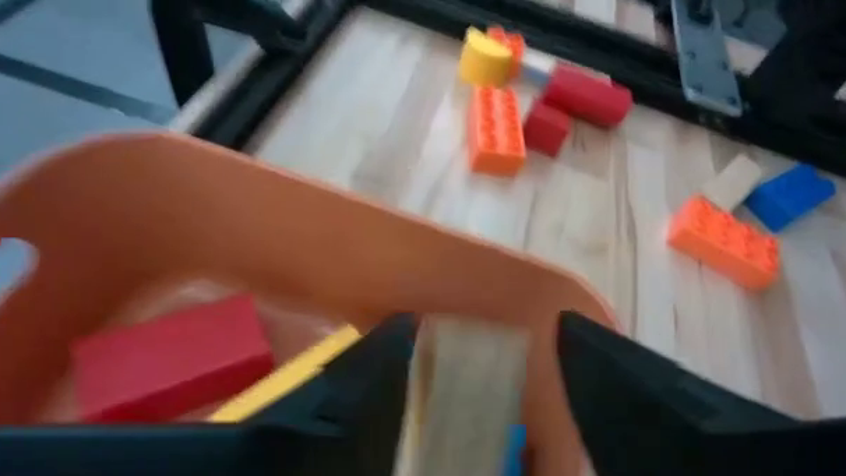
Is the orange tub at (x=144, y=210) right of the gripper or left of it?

Left.

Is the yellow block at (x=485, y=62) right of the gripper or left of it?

Right.

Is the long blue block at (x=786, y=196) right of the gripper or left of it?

Right.

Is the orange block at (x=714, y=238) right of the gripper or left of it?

Right.

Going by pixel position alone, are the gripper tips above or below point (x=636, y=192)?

Below.

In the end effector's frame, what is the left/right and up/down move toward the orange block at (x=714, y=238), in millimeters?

Right by 160 millimetres, down by 30 millimetres.

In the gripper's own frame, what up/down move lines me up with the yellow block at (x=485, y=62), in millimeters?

Up by 75 millimetres.

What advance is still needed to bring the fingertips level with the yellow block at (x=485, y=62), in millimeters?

257 millimetres.

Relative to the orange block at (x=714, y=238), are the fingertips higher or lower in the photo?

Lower.

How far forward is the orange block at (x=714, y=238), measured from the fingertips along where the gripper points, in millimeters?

172 millimetres.

